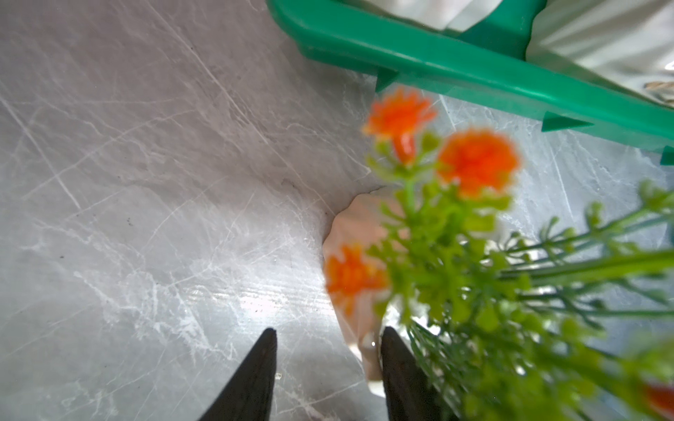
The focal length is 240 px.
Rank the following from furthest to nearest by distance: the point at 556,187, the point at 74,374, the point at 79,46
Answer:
the point at 556,187 > the point at 74,374 > the point at 79,46

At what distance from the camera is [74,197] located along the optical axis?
0.423 feet

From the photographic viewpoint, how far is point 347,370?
0.181 meters

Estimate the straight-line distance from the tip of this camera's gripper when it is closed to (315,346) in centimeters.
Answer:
9.0

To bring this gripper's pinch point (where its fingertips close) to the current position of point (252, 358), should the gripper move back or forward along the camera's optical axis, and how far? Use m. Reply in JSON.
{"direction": "back", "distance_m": 0.020}

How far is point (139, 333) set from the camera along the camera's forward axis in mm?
148

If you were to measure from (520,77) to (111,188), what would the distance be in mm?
207

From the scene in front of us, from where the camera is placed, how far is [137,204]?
0.135 meters

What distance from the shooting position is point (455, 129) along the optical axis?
16.4 centimetres

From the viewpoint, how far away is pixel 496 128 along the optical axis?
0.169 metres

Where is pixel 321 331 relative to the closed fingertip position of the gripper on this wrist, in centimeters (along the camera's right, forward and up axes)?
(-0.7, 7.6, -3.4)

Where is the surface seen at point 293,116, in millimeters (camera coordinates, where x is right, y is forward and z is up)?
(-22, 143, 51)

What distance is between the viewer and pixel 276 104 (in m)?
0.140

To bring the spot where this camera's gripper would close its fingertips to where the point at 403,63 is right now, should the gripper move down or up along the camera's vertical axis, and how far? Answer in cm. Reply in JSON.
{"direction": "up", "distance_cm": 10.2}

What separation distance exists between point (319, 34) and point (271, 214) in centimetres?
9.7

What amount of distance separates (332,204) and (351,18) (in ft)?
0.313

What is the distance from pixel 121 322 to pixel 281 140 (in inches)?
5.66

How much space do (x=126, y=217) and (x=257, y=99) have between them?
0.324 ft

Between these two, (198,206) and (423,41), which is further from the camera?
(198,206)

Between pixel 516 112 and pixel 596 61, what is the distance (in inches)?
1.64

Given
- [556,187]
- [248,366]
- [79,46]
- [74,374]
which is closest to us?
[248,366]

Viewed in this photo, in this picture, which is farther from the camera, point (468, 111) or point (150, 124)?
point (468, 111)

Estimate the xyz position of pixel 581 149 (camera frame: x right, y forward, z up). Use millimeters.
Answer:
(197, 185, 43)

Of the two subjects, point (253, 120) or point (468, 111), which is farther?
point (468, 111)

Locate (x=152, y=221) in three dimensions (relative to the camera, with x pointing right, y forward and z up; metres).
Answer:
(-0.104, 0.138, -0.008)

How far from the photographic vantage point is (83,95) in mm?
122

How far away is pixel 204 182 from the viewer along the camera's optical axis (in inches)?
5.51
